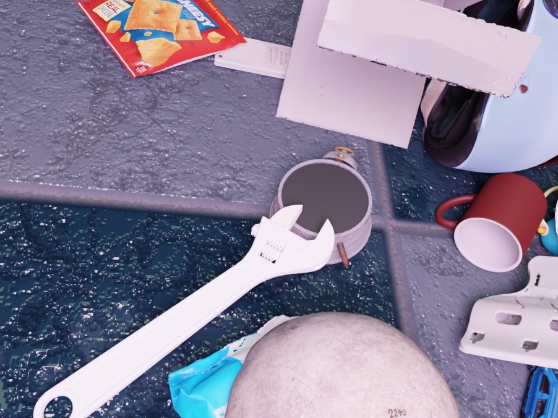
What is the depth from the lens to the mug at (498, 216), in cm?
61.7
